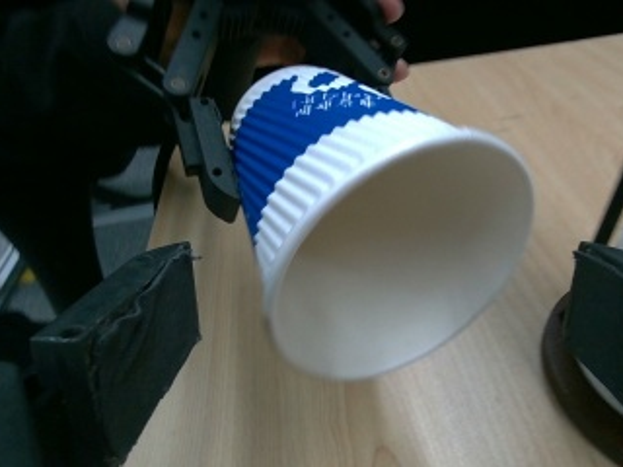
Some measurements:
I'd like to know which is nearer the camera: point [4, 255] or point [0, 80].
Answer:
point [0, 80]
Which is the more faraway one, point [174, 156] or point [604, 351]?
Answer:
point [174, 156]
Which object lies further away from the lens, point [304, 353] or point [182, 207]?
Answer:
point [182, 207]
